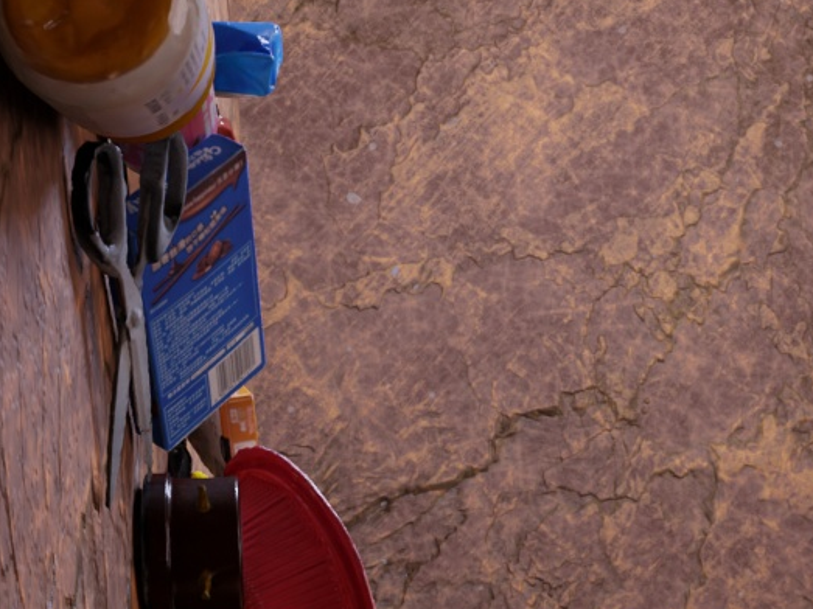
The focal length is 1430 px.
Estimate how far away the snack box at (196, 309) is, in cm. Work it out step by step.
Endpoints: (188, 151), (212, 416)
True span ≈ 13.9 cm
Apparent span = √((212 − 188)² + (416 − 151)²) = 266 px
Depth = focal length × true span / apparent span = 1430 × 13.9 / 266 = 74.7 cm
